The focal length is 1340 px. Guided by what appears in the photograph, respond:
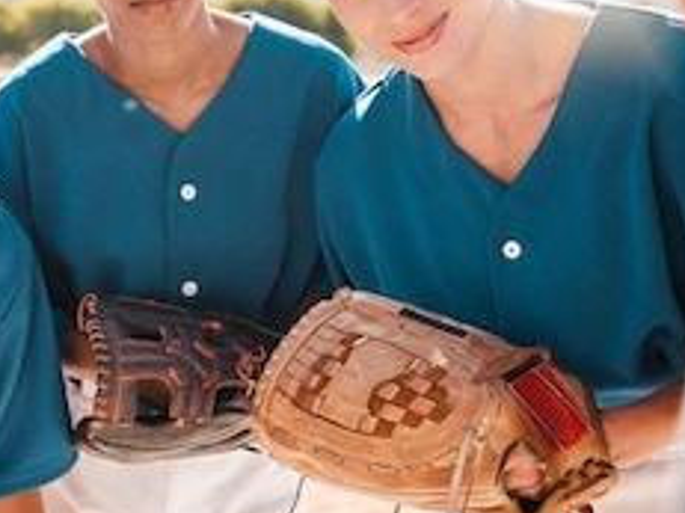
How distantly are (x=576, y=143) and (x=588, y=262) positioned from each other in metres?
0.22

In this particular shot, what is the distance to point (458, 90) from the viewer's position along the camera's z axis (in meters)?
2.67

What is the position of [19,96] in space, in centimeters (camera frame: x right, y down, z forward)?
(-74, -37, 305)

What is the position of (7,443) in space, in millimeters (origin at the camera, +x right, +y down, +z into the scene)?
(-676, 377, 2649)

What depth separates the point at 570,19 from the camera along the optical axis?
2.73 m

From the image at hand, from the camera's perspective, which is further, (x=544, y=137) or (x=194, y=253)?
(x=194, y=253)

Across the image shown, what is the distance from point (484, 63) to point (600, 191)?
1.12 feet

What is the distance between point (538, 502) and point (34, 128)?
4.58 feet

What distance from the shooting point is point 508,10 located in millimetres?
2699

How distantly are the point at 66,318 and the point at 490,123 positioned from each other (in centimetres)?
105

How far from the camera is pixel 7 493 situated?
264 cm

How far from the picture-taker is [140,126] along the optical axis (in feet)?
9.88

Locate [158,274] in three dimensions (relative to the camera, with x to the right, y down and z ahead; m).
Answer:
(-0.42, 0.04, 3.03)

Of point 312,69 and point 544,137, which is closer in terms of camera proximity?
point 544,137

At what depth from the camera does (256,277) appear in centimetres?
308

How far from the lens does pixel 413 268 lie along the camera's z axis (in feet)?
9.07

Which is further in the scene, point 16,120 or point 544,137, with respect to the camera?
point 16,120

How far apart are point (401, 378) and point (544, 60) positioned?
0.68 m

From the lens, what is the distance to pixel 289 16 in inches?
1950

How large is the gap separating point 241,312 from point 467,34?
86 cm

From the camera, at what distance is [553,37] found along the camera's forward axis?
269 cm
